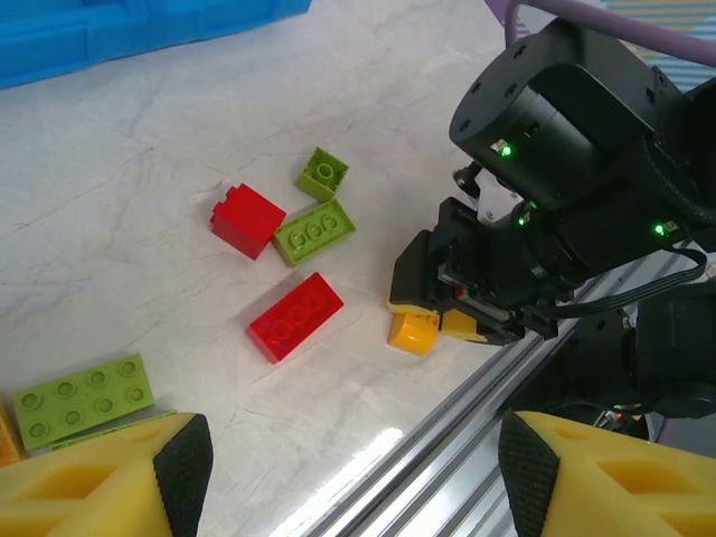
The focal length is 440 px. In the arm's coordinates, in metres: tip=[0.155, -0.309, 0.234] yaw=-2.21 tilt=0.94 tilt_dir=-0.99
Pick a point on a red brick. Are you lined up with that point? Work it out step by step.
Red brick: pixel (295, 317)
Spot straight below the gripper: (208, 450)
Offset right in the picture ≈ 0.046 m
Offset up in the picture ≈ 0.085 m
Picture right, in the arm's axes = (cos(yaw), sin(yaw)) = (cos(-2.21), sin(-2.21)) = (-0.597, -0.803)
Picture up, in the arm's axes = (-sin(yaw), cos(yaw)) = (0.803, -0.597)
Move = offset right × picture right + offset up × picture up = 0.046 × (-0.597, -0.803) + 0.085 × (0.803, -0.597) = (0.041, -0.088) m
Goal = tip + move = (0.155, -0.309) + (0.041, -0.088) = (0.196, -0.397) m
Distance to move = √(0.041² + (-0.088)²) = 0.097 m
Lined up (within 0.02 m)? 0.097 ≥ 0.02, so no
